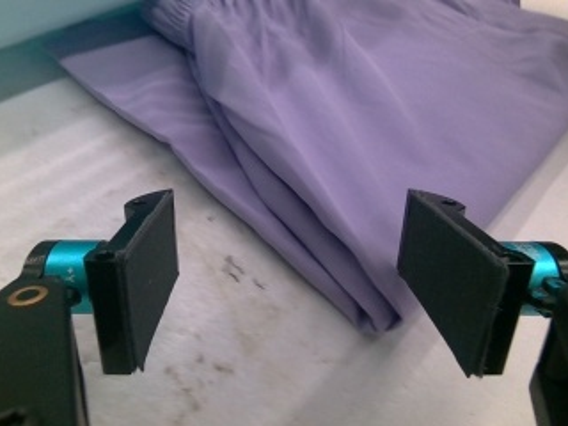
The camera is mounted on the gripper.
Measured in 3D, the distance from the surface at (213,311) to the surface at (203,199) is 4.3 cm.
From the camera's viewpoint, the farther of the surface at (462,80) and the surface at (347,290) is the surface at (462,80).
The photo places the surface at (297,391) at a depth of 10.6 cm.
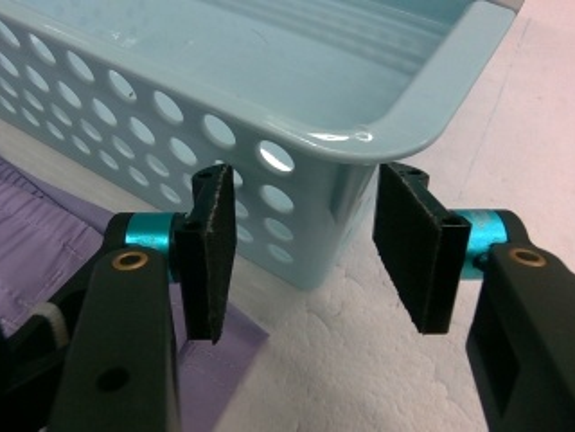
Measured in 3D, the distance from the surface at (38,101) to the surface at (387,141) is 13.4 cm.
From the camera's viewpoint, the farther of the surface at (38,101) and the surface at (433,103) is the surface at (38,101).
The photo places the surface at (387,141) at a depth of 7.1 cm.
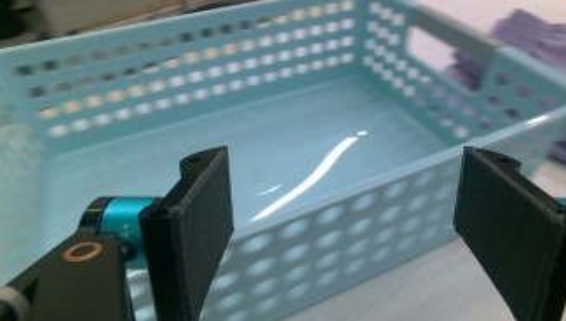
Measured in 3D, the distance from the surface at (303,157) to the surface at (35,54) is 18.9 cm.
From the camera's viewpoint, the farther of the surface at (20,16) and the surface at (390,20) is the surface at (20,16).
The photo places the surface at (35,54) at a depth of 25.8 cm.
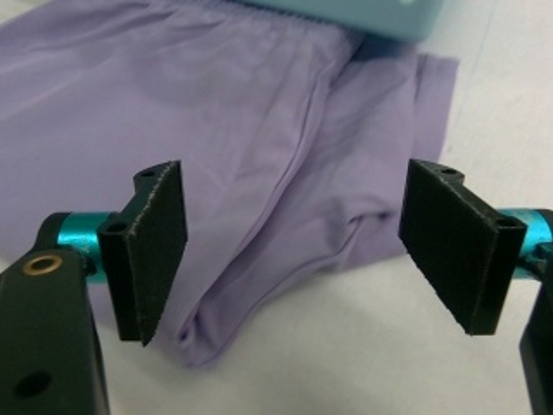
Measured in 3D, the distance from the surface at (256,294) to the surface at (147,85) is 11.4 cm.
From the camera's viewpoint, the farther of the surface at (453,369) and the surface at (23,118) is the surface at (23,118).
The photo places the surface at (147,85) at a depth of 17.6 cm.
